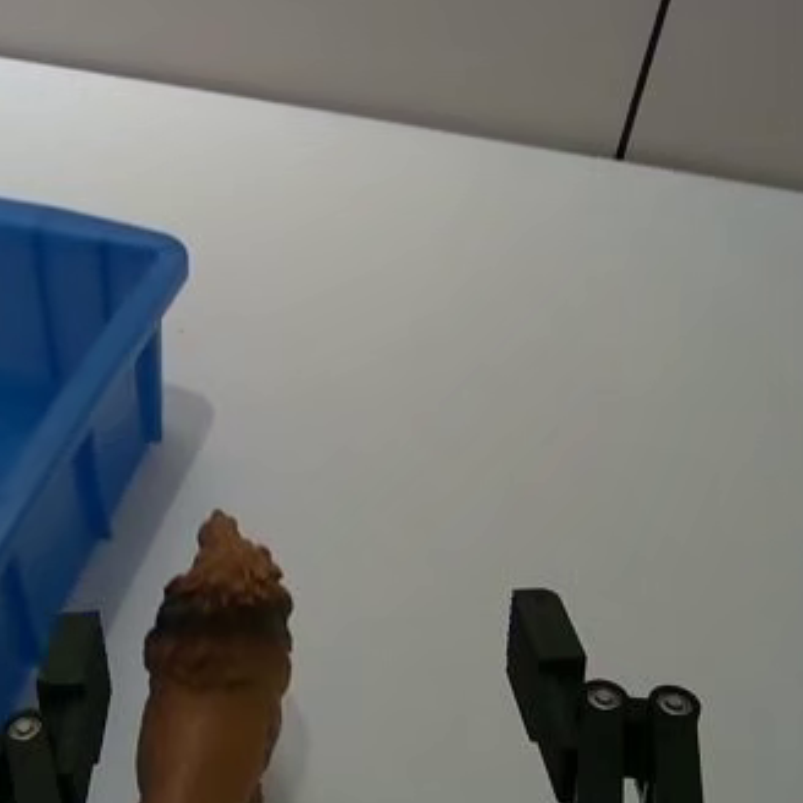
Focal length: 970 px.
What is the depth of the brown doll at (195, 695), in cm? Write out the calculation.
Real size ≈ 3.1 cm
Edges: (147, 687), (283, 710)
Apparent size = √((283 - 147)² + (710 - 687)²) = 138 px
Distance from the camera = focal length · real size / apparent size = 970 · 3.1 / 138 = 21.8 cm
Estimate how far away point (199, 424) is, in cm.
35.2
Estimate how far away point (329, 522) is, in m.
0.32
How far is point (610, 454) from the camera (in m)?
0.35
